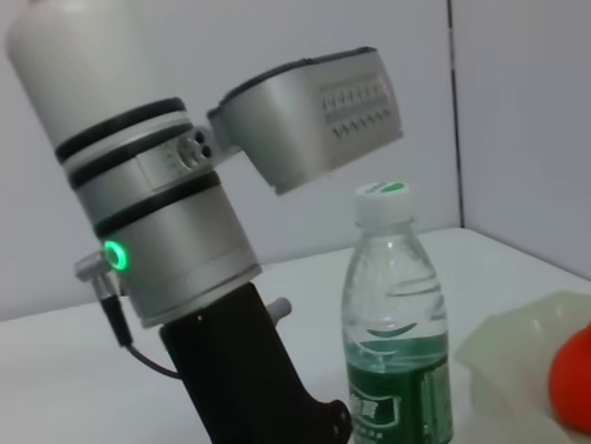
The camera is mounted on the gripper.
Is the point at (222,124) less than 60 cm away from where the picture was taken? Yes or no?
yes

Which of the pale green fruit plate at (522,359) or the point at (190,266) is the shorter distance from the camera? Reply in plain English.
From the camera's viewpoint, the closer of the pale green fruit plate at (522,359) and the point at (190,266) is the point at (190,266).

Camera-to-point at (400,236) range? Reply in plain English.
The camera is separated from the point at (400,236) by 44.4 cm.

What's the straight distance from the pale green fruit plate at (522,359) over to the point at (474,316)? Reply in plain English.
The pale green fruit plate at (522,359) and the point at (474,316) are 16.9 cm apart.

